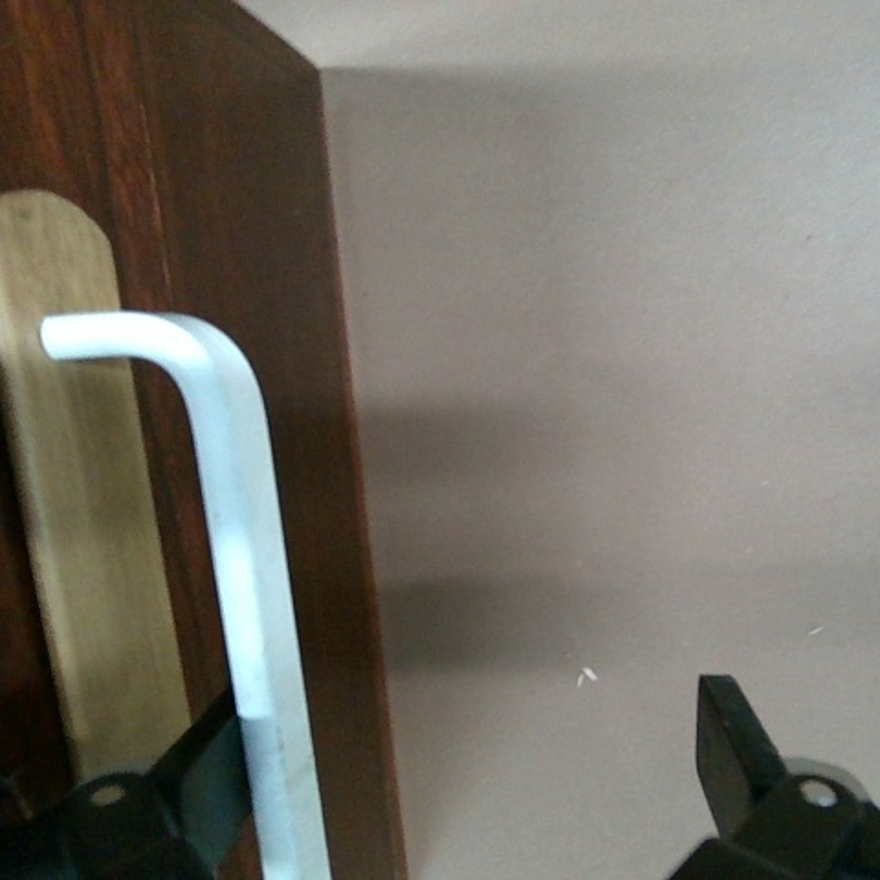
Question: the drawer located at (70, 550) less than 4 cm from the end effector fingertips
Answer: nope

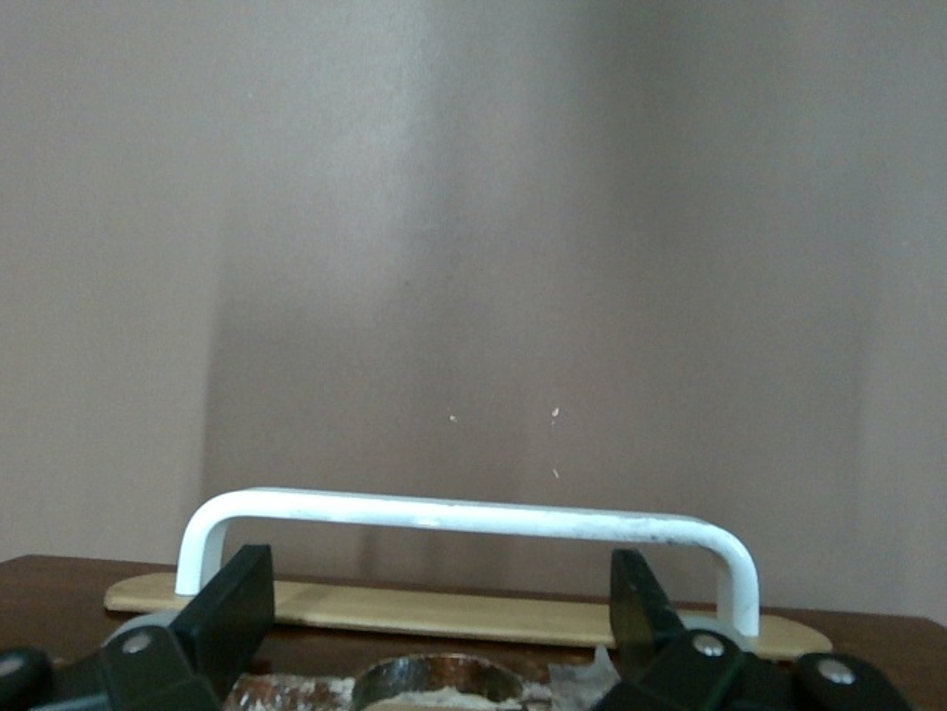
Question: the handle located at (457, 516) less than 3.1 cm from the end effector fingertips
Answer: yep

